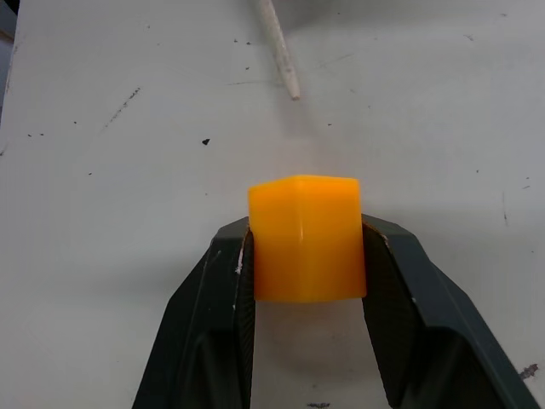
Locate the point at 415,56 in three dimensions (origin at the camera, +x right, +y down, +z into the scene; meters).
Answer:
(0.052, -0.052, 0.120)

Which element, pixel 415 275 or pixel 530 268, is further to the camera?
pixel 530 268

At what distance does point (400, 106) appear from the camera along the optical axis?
0.115 m

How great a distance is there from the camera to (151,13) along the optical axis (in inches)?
5.14

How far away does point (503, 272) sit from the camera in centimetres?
10.0

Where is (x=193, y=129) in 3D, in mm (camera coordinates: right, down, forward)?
(-27, -25, 116)

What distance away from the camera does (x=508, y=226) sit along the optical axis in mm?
104

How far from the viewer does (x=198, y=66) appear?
12.2 cm

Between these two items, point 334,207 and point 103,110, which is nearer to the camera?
point 334,207

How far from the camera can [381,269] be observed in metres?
0.075

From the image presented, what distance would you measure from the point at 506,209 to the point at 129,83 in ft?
0.450

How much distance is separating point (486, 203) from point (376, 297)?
57 millimetres

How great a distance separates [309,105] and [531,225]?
8.1 cm

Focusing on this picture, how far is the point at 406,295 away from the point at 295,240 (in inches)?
1.07

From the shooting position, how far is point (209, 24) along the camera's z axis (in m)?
0.127

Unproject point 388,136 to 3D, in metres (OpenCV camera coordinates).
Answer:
(0.039, -0.022, 0.112)

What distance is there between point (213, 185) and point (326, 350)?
61 millimetres

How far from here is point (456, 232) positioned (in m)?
0.103

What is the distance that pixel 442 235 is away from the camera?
0.103 metres

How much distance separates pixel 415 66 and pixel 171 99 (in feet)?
0.290

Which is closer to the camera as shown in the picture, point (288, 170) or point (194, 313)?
point (194, 313)
